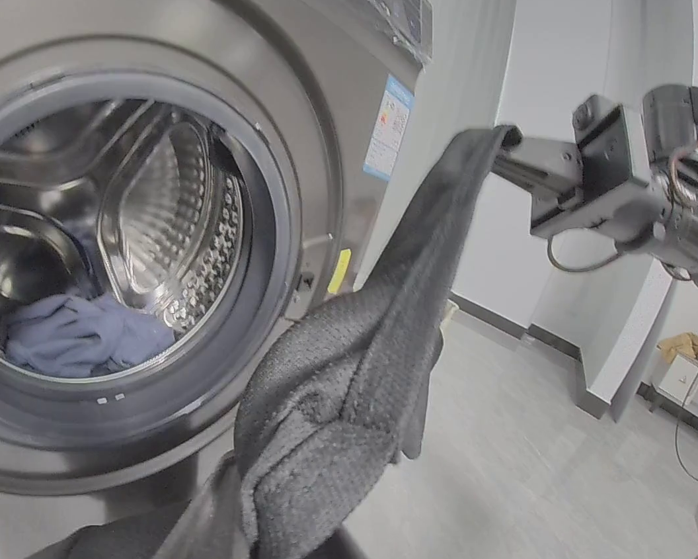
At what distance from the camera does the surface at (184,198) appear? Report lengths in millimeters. 541 millimetres
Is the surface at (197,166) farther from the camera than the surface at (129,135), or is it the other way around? the surface at (197,166)
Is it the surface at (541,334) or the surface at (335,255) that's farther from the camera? the surface at (541,334)
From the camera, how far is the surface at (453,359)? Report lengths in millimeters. 1607 millimetres
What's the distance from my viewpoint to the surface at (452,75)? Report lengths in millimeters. 1648 millimetres
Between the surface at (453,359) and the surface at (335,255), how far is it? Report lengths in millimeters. 1368 millimetres
